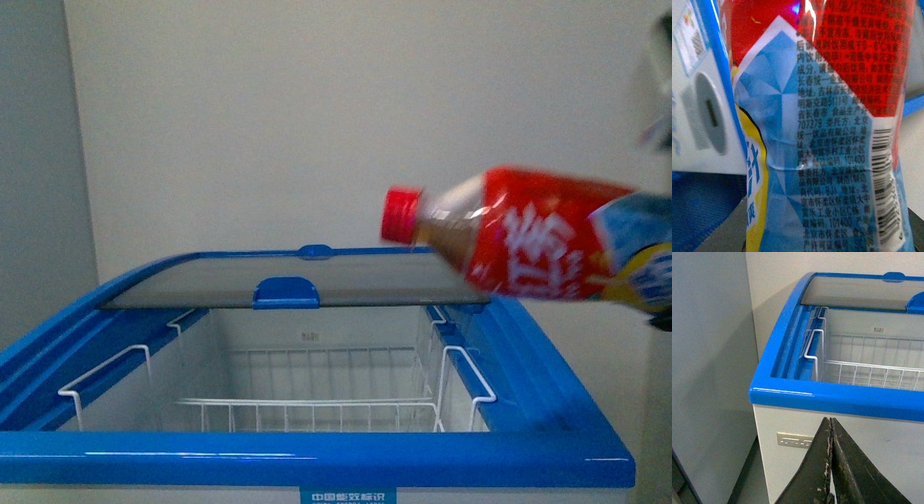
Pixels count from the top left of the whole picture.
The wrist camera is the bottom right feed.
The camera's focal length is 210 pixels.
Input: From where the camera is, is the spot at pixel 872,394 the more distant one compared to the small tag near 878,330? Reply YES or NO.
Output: NO
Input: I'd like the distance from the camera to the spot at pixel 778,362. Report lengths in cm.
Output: 27.9 cm
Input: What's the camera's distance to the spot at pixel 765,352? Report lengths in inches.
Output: 11.1 in
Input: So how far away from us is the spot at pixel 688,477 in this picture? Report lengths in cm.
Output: 51.6 cm
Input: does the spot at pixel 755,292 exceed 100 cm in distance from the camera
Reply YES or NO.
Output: NO
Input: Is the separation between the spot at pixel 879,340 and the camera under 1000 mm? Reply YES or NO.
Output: YES
